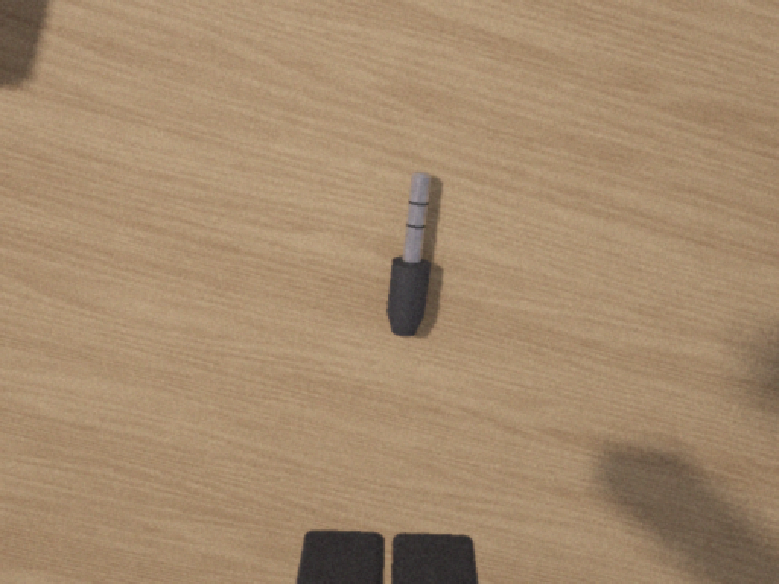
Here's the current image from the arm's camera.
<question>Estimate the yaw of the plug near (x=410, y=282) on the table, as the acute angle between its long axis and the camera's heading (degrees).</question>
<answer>6 deg</answer>
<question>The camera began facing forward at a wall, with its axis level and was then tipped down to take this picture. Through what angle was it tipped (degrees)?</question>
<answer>69 deg</answer>
